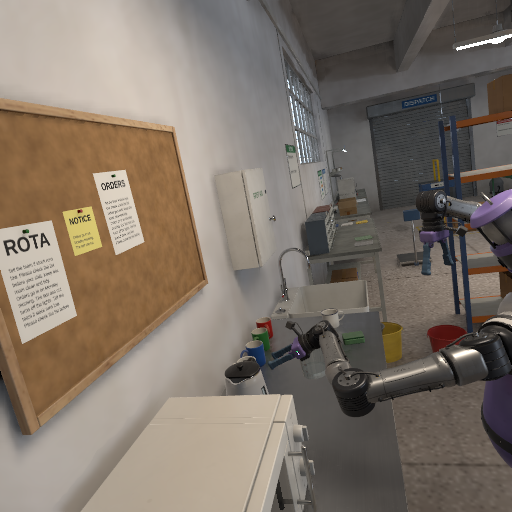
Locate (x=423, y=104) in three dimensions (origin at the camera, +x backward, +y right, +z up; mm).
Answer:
(-10841, 4602, 4162)

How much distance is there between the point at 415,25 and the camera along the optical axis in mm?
6079

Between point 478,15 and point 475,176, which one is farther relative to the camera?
point 478,15

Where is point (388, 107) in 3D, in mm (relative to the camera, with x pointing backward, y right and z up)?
(-11064, 3715, 4164)

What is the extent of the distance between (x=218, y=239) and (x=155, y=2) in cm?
95.0

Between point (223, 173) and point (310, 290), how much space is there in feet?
4.305

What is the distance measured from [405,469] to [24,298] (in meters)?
2.222

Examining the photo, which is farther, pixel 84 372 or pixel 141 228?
pixel 141 228

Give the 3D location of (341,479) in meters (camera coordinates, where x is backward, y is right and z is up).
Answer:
(-1.054, 0.228, -0.597)

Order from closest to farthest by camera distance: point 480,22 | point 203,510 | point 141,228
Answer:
point 203,510, point 141,228, point 480,22

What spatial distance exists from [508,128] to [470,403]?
35.432 ft

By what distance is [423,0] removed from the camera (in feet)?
17.401

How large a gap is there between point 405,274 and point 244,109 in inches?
154.14

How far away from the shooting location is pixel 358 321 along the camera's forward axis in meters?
2.042

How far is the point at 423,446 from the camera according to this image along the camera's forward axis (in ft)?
7.656

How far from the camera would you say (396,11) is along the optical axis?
7.077 metres

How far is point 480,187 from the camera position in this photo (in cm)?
1130.4

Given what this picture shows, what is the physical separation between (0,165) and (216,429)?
711mm

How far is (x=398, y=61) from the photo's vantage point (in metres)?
8.461

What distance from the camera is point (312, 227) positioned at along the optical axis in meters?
4.031

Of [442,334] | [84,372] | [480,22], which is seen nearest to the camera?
[84,372]

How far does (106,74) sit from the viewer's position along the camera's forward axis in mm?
1112

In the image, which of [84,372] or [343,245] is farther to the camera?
[343,245]
